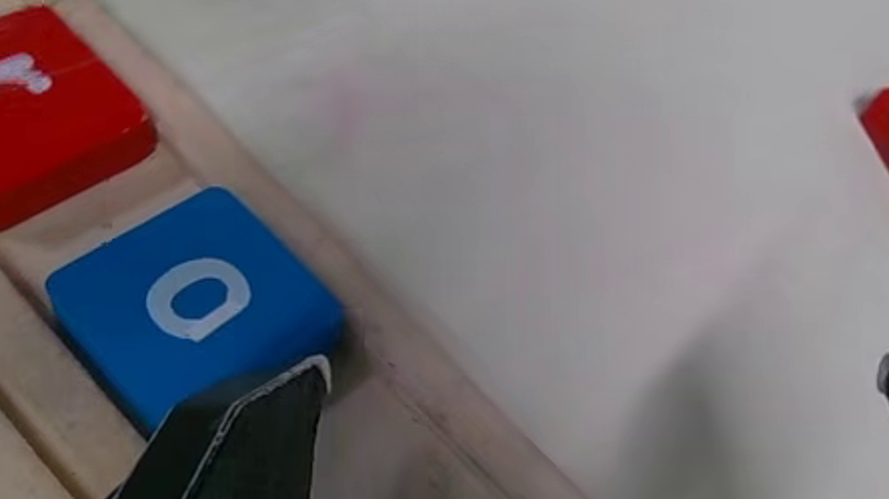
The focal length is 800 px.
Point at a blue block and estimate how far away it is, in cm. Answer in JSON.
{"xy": [191, 301], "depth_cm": 11.7}
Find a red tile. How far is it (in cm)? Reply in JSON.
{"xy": [7, 109], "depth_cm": 12.6}
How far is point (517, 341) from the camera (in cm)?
14.1
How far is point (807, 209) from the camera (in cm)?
17.5
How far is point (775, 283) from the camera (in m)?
0.164
